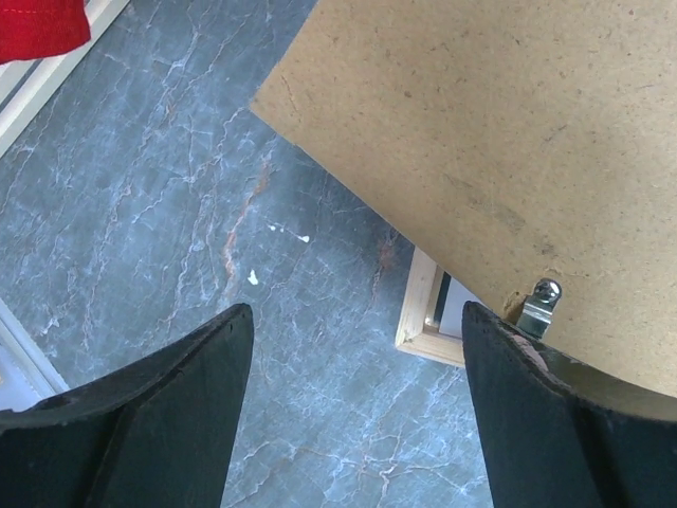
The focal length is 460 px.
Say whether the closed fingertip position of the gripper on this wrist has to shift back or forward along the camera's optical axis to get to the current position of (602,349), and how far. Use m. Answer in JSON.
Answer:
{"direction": "back", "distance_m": 0.023}

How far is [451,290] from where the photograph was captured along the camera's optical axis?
284 mm

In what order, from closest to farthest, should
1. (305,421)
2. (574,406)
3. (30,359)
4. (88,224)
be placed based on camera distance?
1. (574,406)
2. (305,421)
3. (88,224)
4. (30,359)

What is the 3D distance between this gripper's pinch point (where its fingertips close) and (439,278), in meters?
0.145

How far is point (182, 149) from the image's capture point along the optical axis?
332 millimetres

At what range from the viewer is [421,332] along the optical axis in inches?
10.90

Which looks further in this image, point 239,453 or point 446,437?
point 239,453

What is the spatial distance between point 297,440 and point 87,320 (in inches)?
7.48

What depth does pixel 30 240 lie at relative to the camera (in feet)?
1.226

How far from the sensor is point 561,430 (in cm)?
7.4

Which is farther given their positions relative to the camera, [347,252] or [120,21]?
[120,21]

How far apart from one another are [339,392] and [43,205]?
0.272 metres

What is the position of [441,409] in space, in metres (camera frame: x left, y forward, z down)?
(-0.068, 0.297, 0.102)

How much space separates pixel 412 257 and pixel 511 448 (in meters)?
0.200

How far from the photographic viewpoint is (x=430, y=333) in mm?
279

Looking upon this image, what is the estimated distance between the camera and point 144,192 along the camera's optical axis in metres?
0.343

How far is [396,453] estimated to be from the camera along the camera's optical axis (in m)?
0.308

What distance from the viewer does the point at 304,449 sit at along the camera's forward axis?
0.326 meters

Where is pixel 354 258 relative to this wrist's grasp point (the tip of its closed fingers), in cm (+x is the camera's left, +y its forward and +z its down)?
(-0.5, 15.6, -1.6)

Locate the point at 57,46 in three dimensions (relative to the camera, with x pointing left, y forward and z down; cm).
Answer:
(8.9, 14.8, -6.6)

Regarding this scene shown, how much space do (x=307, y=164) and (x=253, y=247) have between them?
6.9 cm

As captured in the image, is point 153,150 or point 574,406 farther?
point 153,150

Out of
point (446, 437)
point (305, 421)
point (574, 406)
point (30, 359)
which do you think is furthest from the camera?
point (30, 359)

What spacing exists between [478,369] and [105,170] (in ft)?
1.065

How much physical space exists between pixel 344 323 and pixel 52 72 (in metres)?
0.279

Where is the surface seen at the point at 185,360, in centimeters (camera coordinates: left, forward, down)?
(3.2, 9.6, 2.2)

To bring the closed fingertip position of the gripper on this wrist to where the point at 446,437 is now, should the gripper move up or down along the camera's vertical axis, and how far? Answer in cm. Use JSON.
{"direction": "down", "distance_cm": 10.2}
